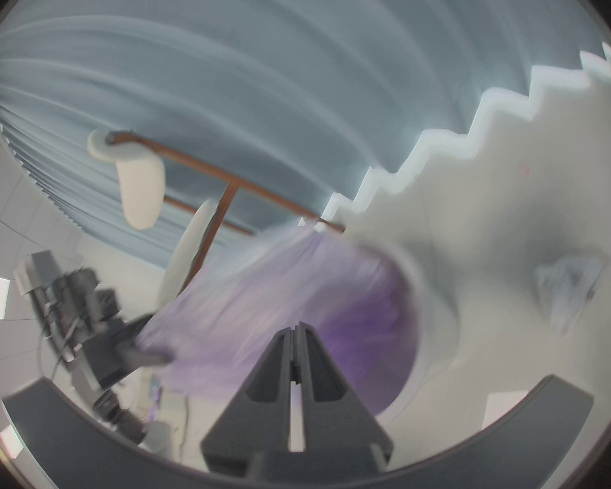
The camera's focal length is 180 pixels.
How far apart are the spot at pixel (312,180) and the spot at pixel (439,176) in real space, point to point? Tell me briefly. The 3D distance between the spot at pixel (312,180) and the spot at pixel (439,176) comes to 430mm.
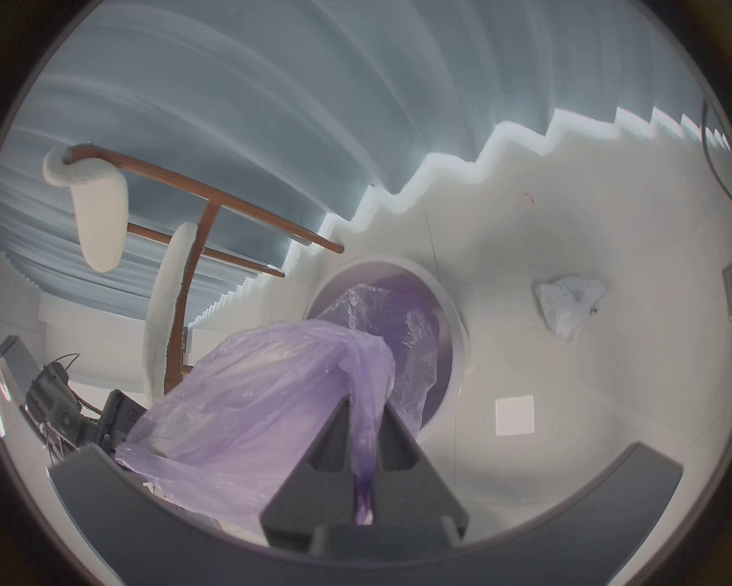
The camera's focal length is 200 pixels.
How far apart are the spot at pixel (454,432) and the spot at pixel (291,170) in real space, point to point? Tell me briefly. The 3D distance between the spot at pixel (454,432) and the spot at pixel (291,170) comes to 672mm.
